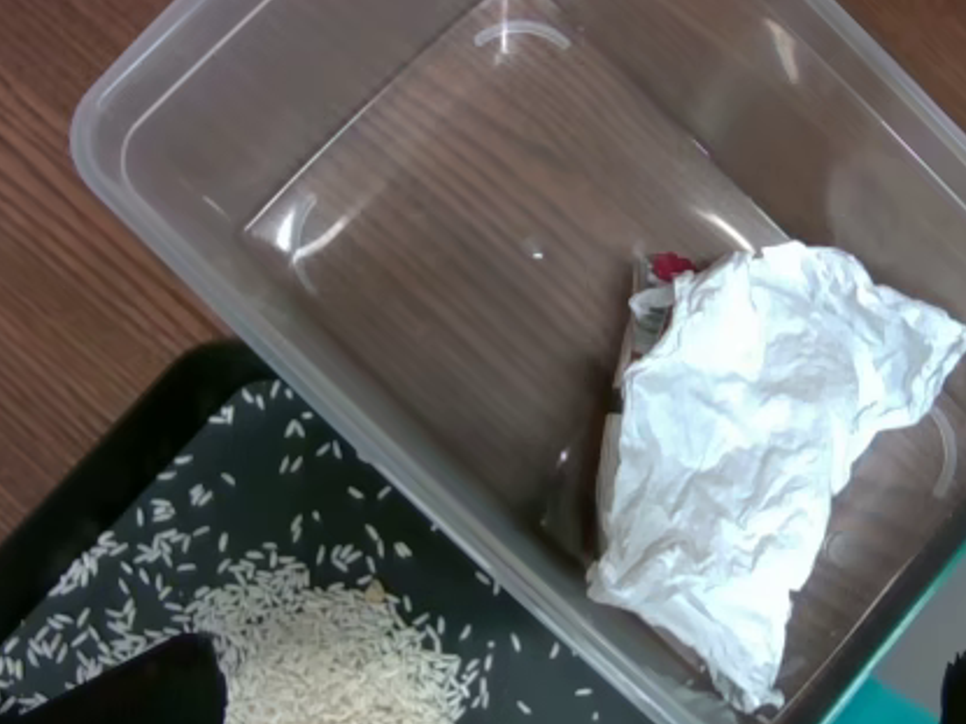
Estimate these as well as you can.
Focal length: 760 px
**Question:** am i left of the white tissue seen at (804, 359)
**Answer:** yep

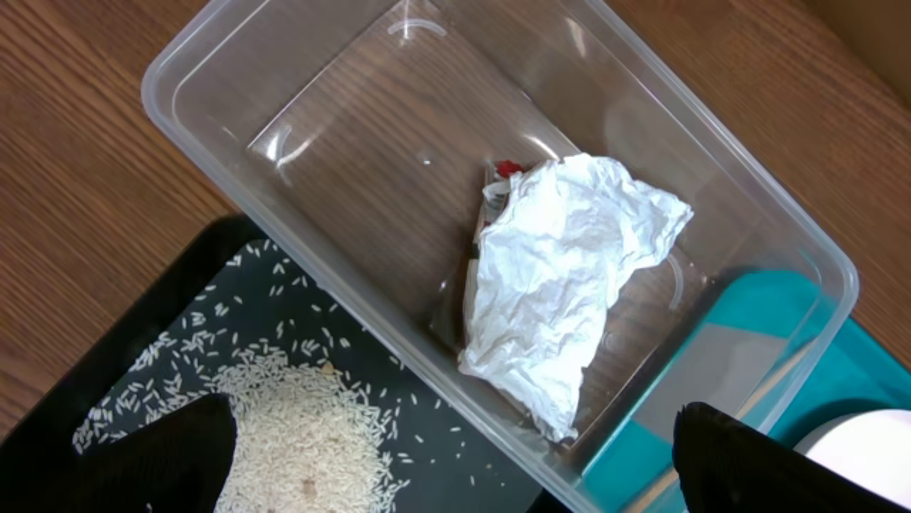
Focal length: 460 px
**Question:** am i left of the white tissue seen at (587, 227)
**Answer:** yep

